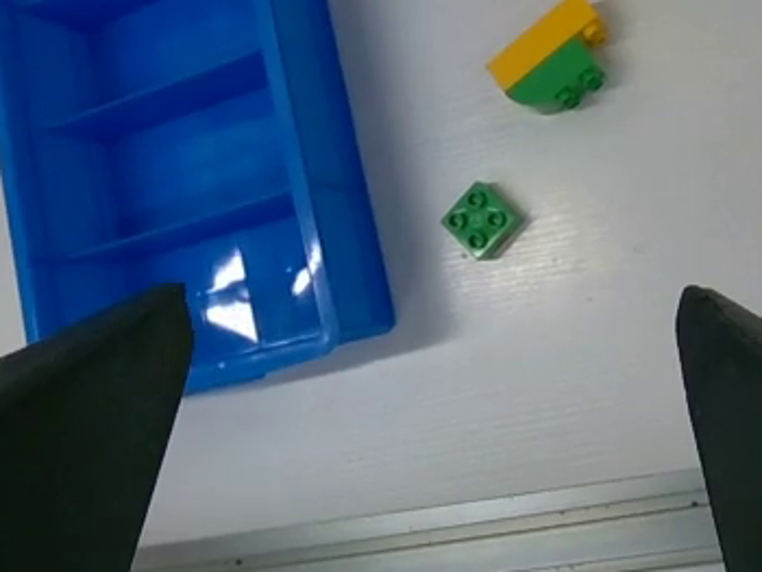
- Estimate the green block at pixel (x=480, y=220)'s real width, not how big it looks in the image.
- 0.036 m.
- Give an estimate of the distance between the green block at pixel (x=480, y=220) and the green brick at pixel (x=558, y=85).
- 0.086 m.
